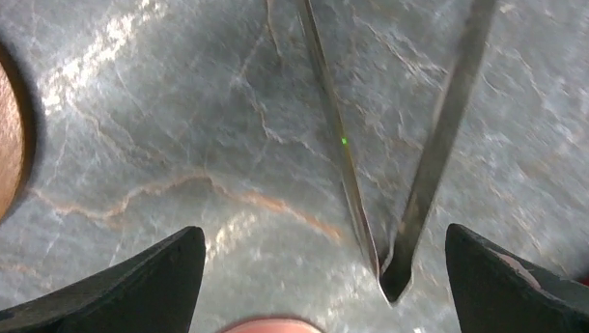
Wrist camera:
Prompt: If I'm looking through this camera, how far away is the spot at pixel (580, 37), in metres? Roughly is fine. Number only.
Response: 0.20

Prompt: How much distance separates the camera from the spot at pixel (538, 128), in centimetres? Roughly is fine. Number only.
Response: 21

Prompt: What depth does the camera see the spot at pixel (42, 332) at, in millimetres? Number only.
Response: 68

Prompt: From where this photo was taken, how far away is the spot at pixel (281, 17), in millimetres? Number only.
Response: 168

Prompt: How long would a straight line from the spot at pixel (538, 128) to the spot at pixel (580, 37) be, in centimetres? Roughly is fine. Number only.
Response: 5

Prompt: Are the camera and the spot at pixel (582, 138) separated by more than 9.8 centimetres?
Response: yep

